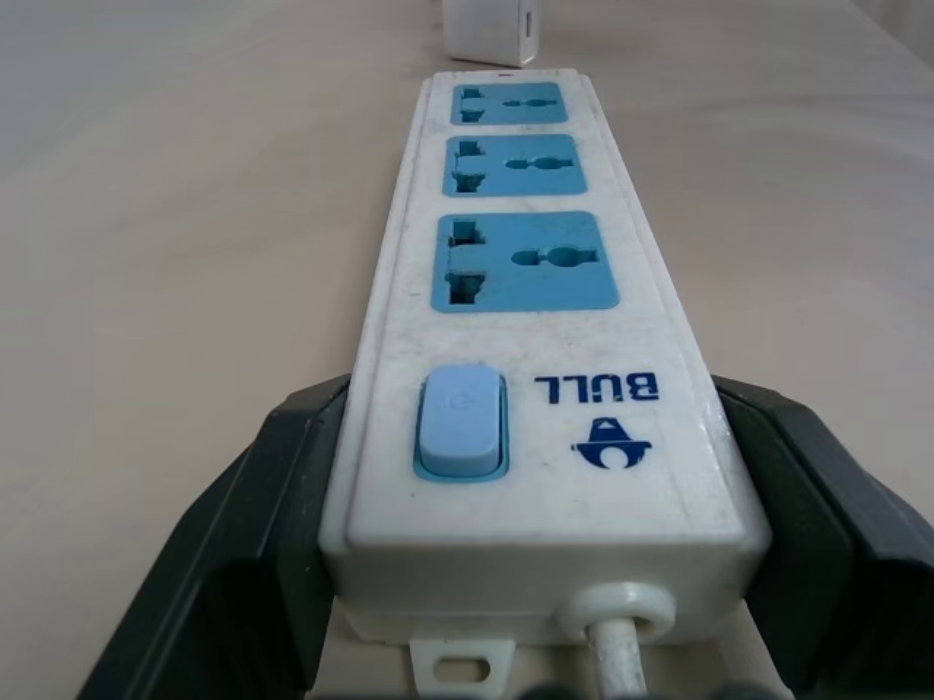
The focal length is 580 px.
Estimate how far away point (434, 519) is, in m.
0.069
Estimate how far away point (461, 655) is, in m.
0.085
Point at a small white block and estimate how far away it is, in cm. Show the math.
Position in the image: (489, 34)
Edges: (444, 34), (539, 34)
Apparent size = 539 - 444 = 95 px
Physical size ~ 4.9 cm
Depth = focal length * physical size / apparent size = 580 * 4.9 / 95 = 29.9 cm
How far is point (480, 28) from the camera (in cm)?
28.9
